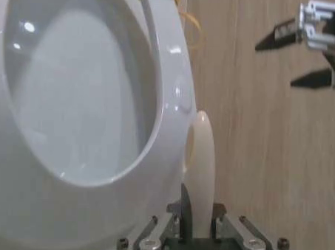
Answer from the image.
[request] how far is it the toilet brush located at (199,169) to the spot at pixel (146,239)
Measure in mm. Spell it out.
[reply] Fifty-two millimetres.
[request] how far is it the spot at pixel (283,118) to the spot at pixel (311,175)
Measure in mm. Spell it out.
[reply] One hundred thirty-four millimetres.
[request] how far is it the spot at pixel (12,33) to the spot at pixel (60,18)
Measure in mm. Spell it out.
[reply] Seventy-five millimetres.
[request] how far is it the spot at pixel (25,139) to the spot at pixel (139,98)
Measure in mm. Spell it out.
[reply] Two hundred thirty-eight millimetres.
